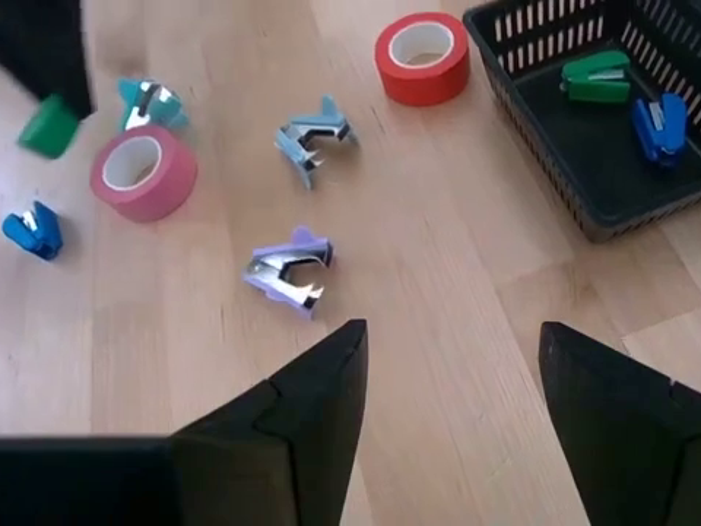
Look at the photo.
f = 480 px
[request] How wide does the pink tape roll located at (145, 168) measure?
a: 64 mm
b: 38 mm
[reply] a
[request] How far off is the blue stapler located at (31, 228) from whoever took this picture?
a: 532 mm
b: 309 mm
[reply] b
